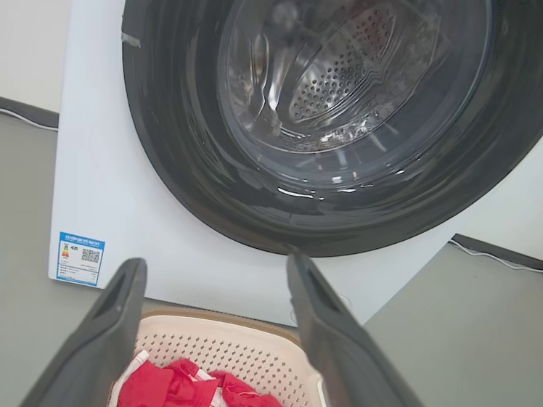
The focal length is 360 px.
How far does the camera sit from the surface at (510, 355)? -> From where the picture was taken, the surface at (510, 355) is about 102.1 cm away.
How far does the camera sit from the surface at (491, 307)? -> From where the picture was taken, the surface at (491, 307) is about 116.4 cm away.
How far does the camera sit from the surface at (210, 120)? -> From where the picture was taken, the surface at (210, 120) is about 44.4 cm away.
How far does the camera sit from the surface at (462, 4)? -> From where the picture was taken, the surface at (462, 4) is about 41.6 cm away.
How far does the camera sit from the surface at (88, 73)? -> From where the picture was taken, the surface at (88, 73) is about 39.1 cm away.
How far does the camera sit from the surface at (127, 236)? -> From where the picture was taken, the surface at (127, 236) is about 54.3 cm away.
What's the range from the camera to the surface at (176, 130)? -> The surface at (176, 130) appears at a camera distance of 42.6 cm.
